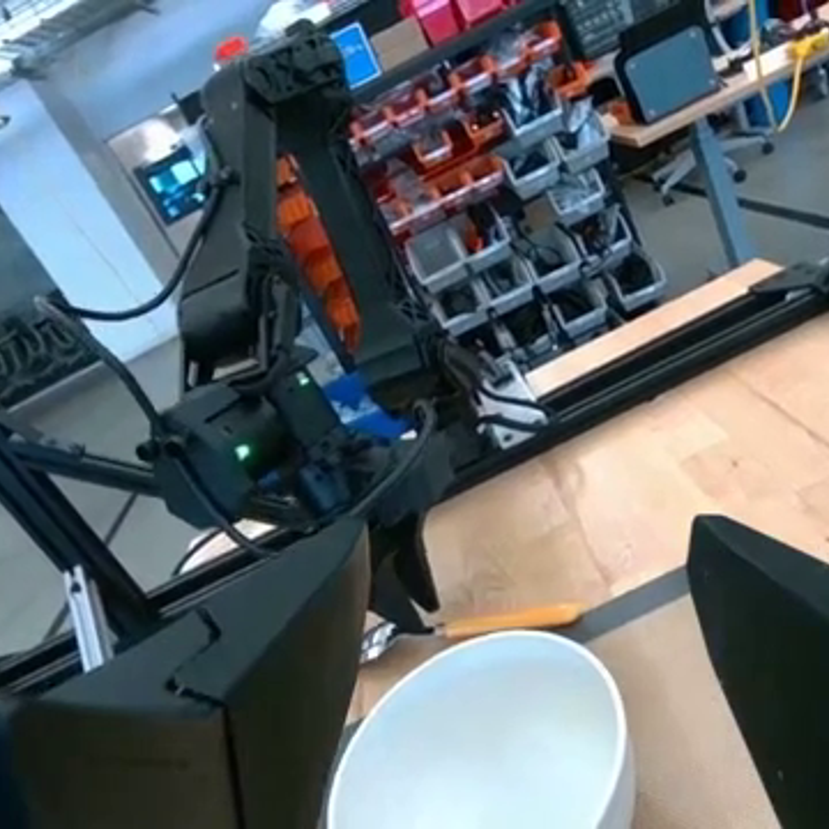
what is distance of the white bowl at (489,747) to the camera
(A) 111 mm
(B) 786 mm
(C) 214 mm
(D) 410 mm
(D)
If I want the jaws centered on the white bowl at (489,747) vertically in the wrist view, how far up or down do I go?
(A) up by 257 mm
(B) down by 257 mm
(B)
